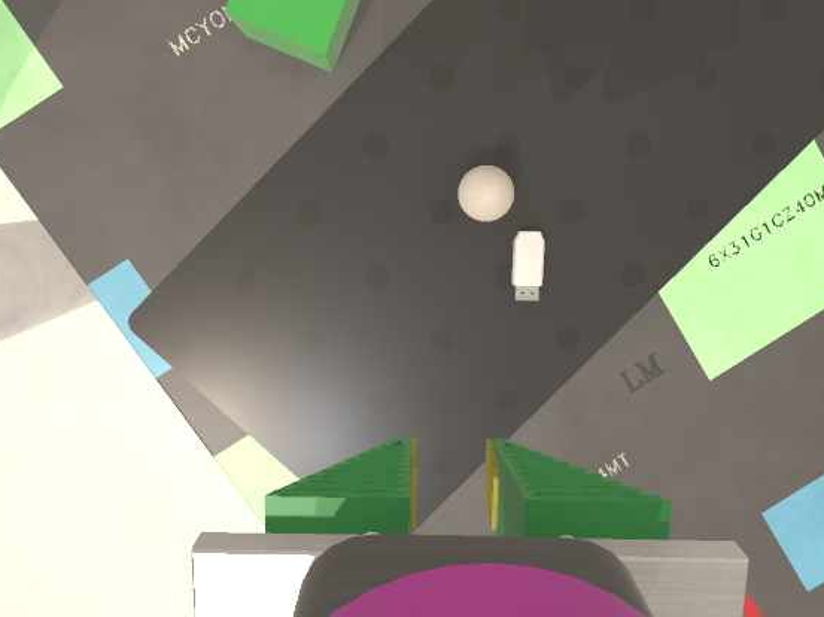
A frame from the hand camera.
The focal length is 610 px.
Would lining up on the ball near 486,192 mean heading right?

yes

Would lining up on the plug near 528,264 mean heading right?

yes

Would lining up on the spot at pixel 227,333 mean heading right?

no

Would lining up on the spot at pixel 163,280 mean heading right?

no

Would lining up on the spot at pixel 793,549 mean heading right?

yes

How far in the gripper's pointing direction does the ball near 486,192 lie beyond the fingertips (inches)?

7.4

